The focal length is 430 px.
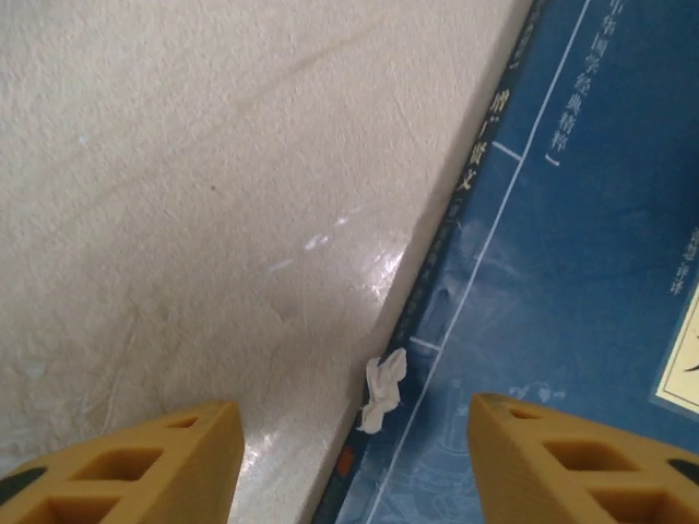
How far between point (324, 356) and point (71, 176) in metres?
0.063

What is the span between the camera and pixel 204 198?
85mm

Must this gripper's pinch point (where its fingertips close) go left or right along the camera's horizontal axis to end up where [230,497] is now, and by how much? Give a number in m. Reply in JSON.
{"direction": "left", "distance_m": 0.025}

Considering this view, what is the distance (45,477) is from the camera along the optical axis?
6.3 centimetres

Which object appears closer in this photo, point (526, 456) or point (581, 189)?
point (526, 456)

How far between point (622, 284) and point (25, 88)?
0.145 m

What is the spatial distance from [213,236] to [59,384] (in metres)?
0.040

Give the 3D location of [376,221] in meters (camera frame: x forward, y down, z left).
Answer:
(0.099, -0.009, -0.007)

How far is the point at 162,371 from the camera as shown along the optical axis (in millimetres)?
86

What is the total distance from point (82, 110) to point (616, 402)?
15.3 cm

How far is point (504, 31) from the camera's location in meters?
0.105

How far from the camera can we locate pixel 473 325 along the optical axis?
4.09 inches

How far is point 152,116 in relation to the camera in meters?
0.079

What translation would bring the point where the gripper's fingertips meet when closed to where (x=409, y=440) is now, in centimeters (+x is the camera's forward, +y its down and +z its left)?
(0.9, 1.0, -1.5)

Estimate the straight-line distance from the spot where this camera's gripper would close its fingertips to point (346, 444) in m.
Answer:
0.014

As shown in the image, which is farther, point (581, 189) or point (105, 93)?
point (581, 189)

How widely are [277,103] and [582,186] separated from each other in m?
0.080

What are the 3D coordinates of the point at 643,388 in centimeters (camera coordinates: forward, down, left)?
(12.7, 3.9, -9.0)

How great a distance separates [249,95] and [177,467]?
0.068 meters

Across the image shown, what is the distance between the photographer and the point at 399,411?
0.330 ft

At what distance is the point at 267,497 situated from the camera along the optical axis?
99 millimetres

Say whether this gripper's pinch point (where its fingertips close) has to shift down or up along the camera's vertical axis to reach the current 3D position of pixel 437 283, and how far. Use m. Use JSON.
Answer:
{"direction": "up", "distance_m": 0.029}

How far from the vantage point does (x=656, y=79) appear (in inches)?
4.50

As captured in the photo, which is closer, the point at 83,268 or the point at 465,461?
the point at 83,268

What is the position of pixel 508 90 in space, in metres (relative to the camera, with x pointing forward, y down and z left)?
(0.102, -0.041, -0.040)
